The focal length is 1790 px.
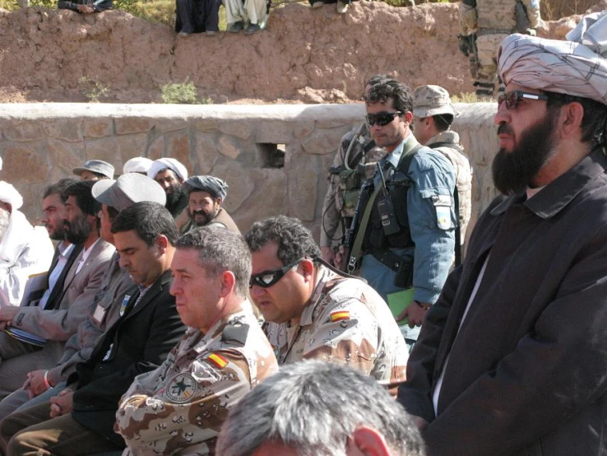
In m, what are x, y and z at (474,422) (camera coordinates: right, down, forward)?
(0.41, 0.47, 4.30)

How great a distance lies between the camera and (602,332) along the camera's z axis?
412cm

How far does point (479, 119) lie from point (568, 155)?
691 centimetres

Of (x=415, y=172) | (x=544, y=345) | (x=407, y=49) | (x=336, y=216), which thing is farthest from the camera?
(x=407, y=49)

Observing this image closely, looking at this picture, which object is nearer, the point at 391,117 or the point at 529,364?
the point at 529,364

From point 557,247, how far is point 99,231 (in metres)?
6.37

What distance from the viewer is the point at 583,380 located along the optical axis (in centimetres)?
412

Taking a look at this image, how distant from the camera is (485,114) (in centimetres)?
1155

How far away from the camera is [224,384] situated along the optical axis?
5785mm

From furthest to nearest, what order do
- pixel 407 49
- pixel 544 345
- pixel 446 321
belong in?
pixel 407 49, pixel 446 321, pixel 544 345

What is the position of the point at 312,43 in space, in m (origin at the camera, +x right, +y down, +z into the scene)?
(0.13, -2.55, 24.80)

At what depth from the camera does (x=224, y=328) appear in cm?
626

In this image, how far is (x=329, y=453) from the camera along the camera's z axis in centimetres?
257

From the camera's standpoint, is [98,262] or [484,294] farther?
[98,262]

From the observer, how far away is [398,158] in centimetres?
884

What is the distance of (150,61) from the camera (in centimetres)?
2566

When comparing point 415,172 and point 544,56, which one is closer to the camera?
point 544,56

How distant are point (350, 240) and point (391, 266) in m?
0.48

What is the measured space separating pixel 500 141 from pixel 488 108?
7.08 meters

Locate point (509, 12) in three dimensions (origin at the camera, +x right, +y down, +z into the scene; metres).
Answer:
(2.08, -2.17, 18.09)

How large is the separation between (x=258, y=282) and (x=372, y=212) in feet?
8.26

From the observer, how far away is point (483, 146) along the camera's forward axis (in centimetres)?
1128

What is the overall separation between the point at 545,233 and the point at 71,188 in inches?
261
